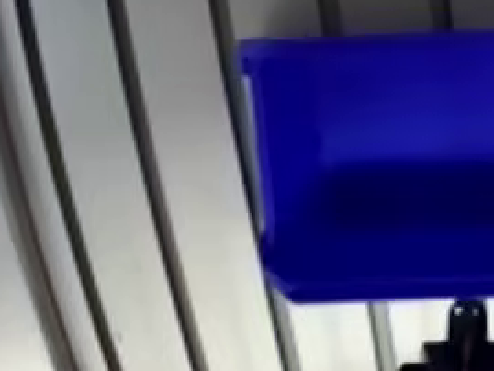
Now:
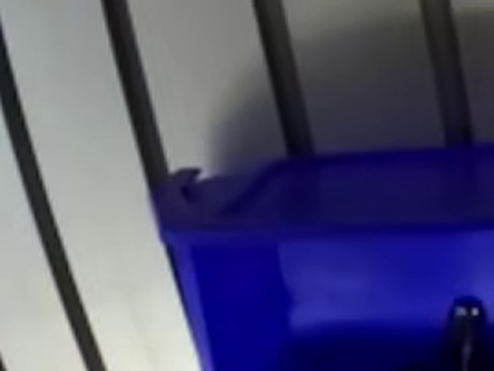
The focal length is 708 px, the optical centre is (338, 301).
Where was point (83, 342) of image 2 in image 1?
[148, 184]
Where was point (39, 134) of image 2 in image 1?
[133, 18]
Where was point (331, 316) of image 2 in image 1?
[349, 151]
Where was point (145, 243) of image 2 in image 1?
[210, 99]
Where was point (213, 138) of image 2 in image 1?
[269, 23]
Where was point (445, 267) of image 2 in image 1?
[432, 112]
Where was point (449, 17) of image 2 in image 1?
out of view
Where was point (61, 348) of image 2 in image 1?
[129, 189]
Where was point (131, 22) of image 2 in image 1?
out of view
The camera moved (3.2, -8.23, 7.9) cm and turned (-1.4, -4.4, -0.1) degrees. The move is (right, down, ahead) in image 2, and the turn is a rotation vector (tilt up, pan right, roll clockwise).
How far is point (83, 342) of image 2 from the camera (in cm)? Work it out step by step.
In image 1: (148, 184)
Lens distortion: too large to triangulate
Depth ≈ 26.4 cm
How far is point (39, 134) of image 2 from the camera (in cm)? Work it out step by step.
In image 1: (133, 18)
Lens distortion: too large to triangulate
Depth ≈ 22.8 cm
